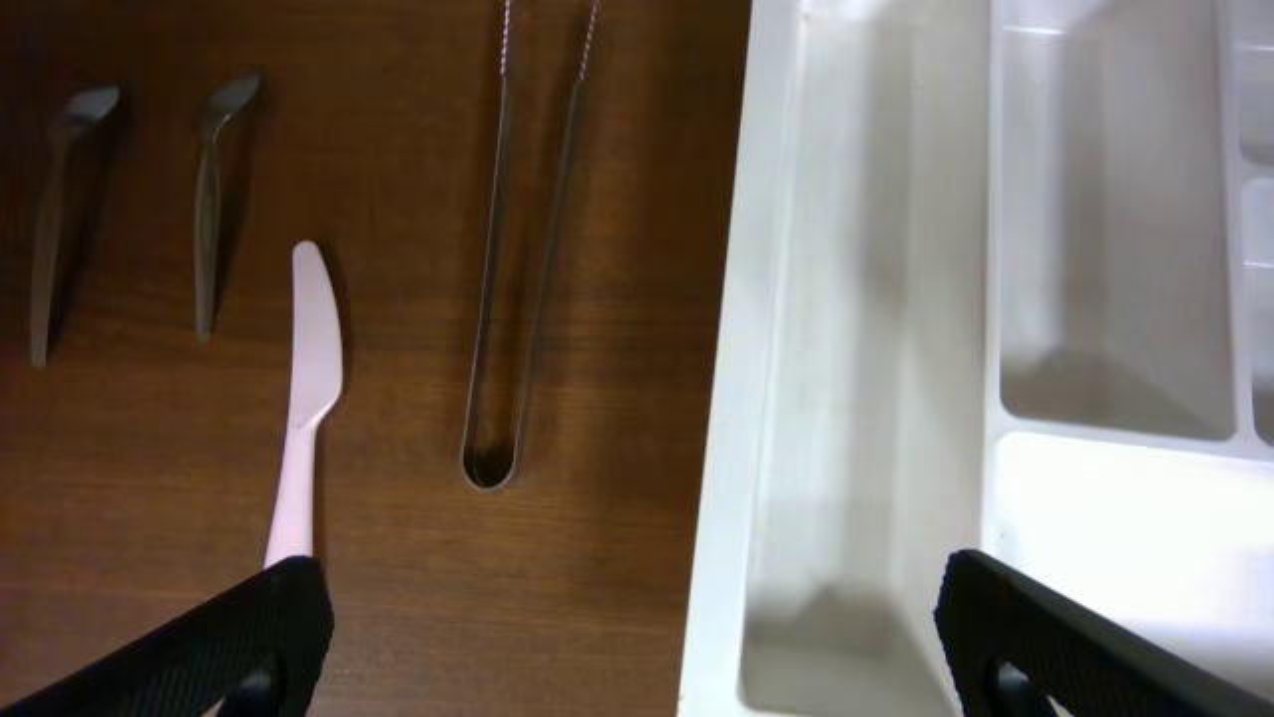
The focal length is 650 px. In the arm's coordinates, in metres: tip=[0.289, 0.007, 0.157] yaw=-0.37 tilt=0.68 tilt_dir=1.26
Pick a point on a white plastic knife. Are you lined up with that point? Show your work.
White plastic knife: at (301, 417)
Where the gripper would land if lowered straight down: (654, 538)
Offset right in the picture ≈ -0.147 m
Offset up in the picture ≈ 0.048 m
Picture right, in the arm's axes = (cos(yaw), sin(yaw)) = (cos(-0.37), sin(-0.37)) = (0.932, -0.362)
Picture up, in the arm's axes = (-sin(yaw), cos(yaw)) = (0.362, 0.932)
Move = offset right * picture right + offset up * picture up = -0.147 * (0.932, -0.362) + 0.048 * (0.362, 0.932) = (-0.120, 0.098) m
Target = tip + move = (0.289, 0.007) + (-0.120, 0.098) = (0.169, 0.105) m
Length of the move = sqrt((-0.120)^2 + 0.098^2) = 0.155 m
Lined up (within 0.02 m)? 0.155 >= 0.02, so no
